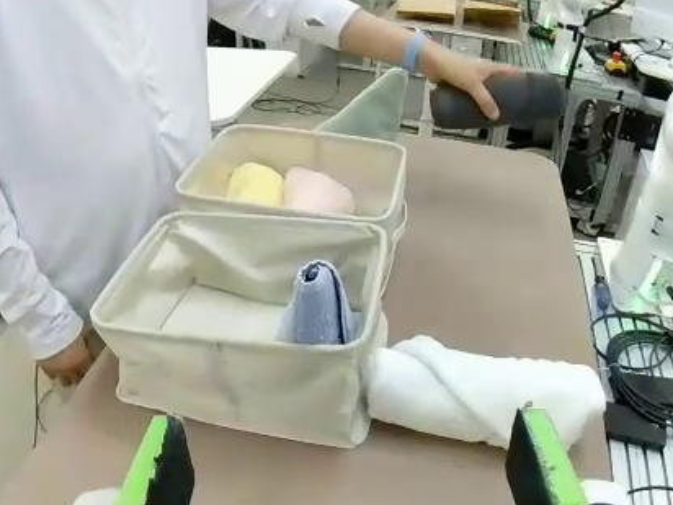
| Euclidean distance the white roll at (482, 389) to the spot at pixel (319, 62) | 446 cm. |
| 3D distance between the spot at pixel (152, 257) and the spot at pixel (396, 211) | 30 cm. |
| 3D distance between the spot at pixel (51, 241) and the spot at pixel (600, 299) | 92 cm. |
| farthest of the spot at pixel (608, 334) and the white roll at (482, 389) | The spot at pixel (608, 334). |
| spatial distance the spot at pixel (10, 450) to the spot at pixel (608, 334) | 159 cm. |
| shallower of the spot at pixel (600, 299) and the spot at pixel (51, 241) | The spot at pixel (51, 241). |
